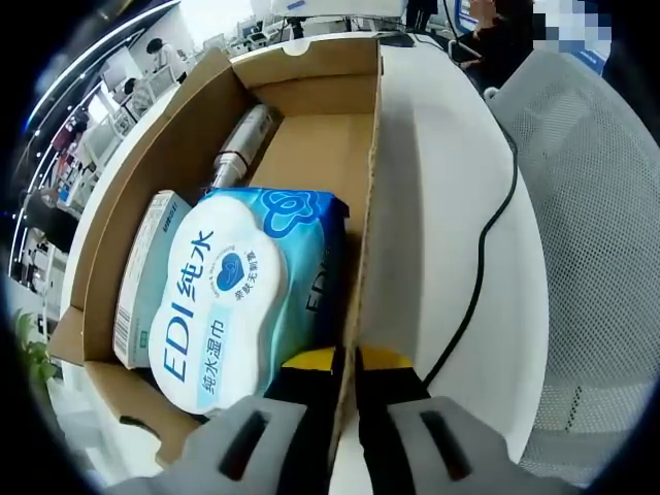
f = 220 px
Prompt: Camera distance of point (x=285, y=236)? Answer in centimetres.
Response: Approx. 9.2cm

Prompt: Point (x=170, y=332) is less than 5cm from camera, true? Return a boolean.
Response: False

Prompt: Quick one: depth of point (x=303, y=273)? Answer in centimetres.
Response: Approx. 8.8cm

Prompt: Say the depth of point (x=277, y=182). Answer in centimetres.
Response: Approx. 17.1cm

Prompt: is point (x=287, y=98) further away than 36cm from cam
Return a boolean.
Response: False

